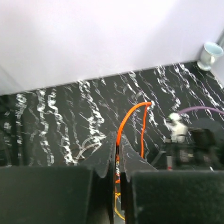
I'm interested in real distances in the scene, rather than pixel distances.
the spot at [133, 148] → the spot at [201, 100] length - 73 centimeters
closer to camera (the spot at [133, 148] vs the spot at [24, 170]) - the spot at [24, 170]
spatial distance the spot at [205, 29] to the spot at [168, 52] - 17 centimeters
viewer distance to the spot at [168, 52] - 77 centimeters
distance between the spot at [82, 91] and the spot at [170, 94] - 36 centimeters
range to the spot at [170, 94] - 74 centimeters
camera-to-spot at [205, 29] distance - 73 centimeters
